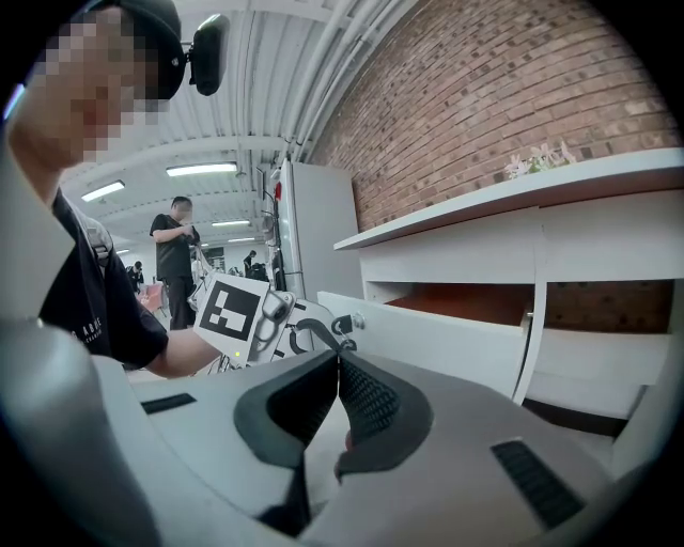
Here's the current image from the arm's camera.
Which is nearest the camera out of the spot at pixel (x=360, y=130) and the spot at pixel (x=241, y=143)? The spot at pixel (x=360, y=130)
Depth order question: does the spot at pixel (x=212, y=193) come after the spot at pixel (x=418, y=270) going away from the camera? Yes
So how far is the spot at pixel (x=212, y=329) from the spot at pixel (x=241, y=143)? 318 cm
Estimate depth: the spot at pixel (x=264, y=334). 17 cm
